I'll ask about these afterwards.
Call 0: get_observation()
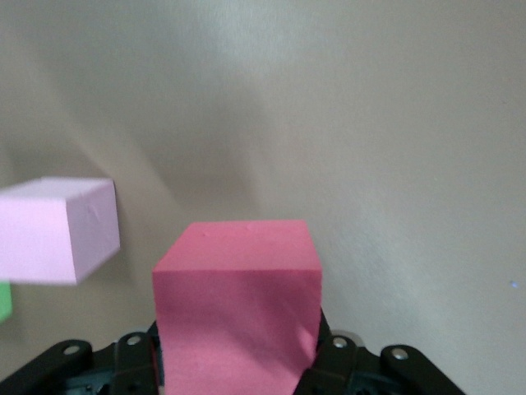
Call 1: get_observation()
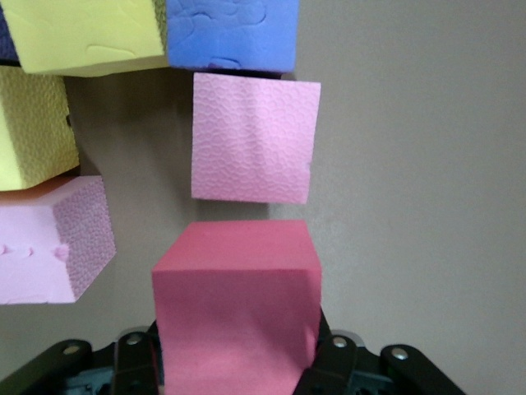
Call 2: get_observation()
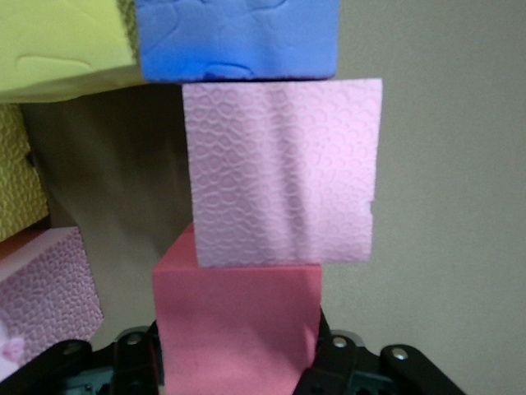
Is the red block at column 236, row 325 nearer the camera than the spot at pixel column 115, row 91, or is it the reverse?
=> The closer one is the red block at column 236, row 325.
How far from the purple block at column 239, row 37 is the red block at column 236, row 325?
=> 0.092 meters
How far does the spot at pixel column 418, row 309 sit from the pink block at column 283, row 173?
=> My estimate is 0.146 meters.
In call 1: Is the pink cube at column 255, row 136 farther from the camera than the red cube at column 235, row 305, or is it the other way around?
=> The pink cube is the more distant one.
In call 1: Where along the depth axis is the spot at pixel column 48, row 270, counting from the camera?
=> 0.175 meters from the camera.
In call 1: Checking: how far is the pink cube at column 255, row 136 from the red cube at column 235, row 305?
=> Approximately 0.081 meters.
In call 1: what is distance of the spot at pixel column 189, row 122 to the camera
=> Its depth is about 0.208 meters.
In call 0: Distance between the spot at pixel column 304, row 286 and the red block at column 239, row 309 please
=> Looks like 0.024 meters.
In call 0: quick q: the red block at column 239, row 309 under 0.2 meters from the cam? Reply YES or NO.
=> YES
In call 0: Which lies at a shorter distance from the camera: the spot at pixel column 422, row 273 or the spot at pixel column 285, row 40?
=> That would be the spot at pixel column 285, row 40.
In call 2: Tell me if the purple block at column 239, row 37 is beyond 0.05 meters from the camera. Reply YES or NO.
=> YES
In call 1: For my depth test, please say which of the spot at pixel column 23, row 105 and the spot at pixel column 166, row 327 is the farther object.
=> The spot at pixel column 23, row 105 is further away.
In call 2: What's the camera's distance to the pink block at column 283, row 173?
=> I'd estimate 0.099 meters.
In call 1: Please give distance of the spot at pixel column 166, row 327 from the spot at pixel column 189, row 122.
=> 0.136 meters or so.
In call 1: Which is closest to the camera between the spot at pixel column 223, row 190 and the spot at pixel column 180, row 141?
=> Closer: the spot at pixel column 223, row 190
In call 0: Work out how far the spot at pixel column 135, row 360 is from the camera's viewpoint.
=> Depth: 0.100 meters.
